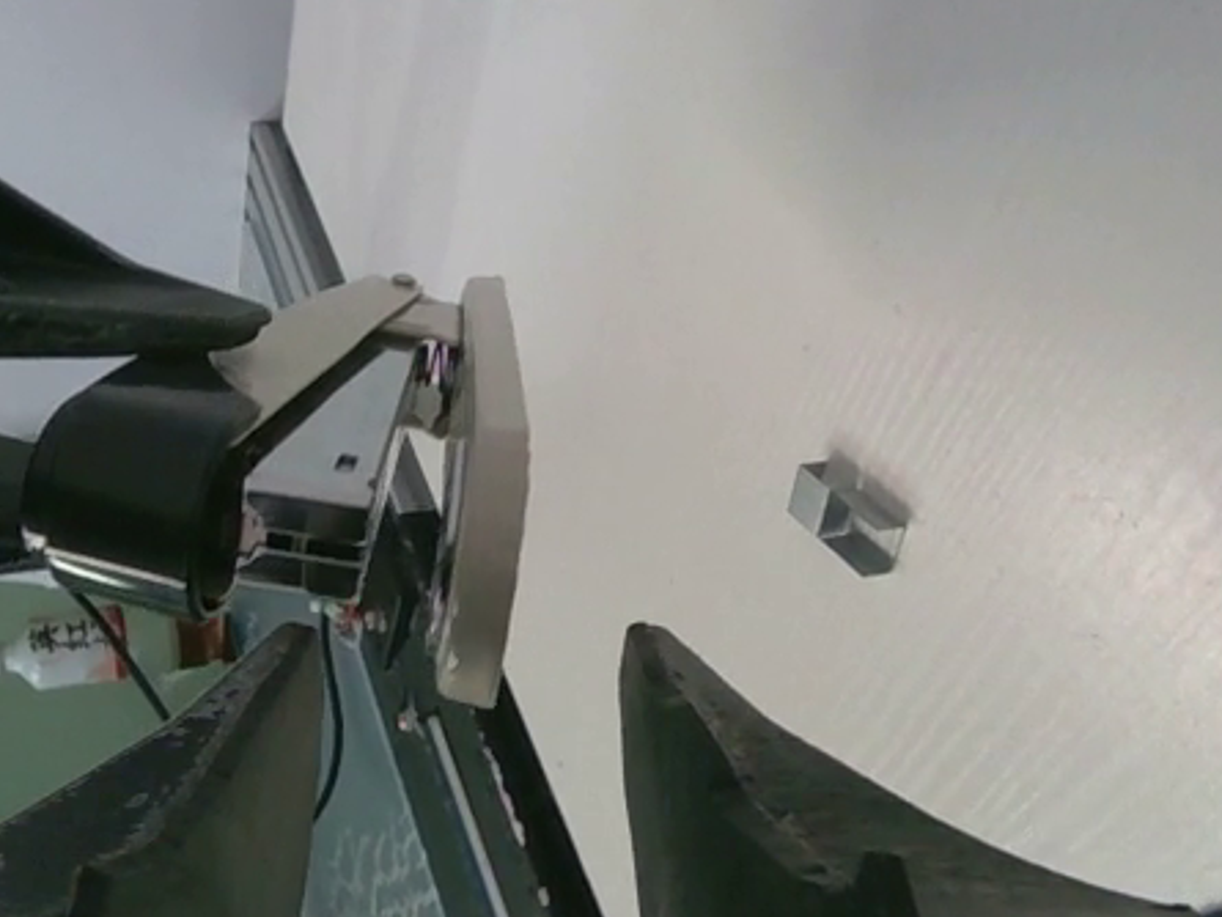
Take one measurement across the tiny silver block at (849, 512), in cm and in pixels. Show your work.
Real span ≈ 2.9 cm
Edges: (798, 471), (899, 552)
Apparent span = √((899 − 798)² + (552 − 471)²) = 129 px
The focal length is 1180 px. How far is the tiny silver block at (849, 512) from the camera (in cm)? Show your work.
Depth = focal length × real span / apparent span = 1180 × 2.9 / 129 = 26.5 cm
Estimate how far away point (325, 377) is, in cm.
18.6
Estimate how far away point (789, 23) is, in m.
0.277
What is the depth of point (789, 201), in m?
0.284
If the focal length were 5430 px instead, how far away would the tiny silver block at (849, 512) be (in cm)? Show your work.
Depth = focal length × real span / apparent span = 5430 × 2.9 / 129 = 122.1 cm
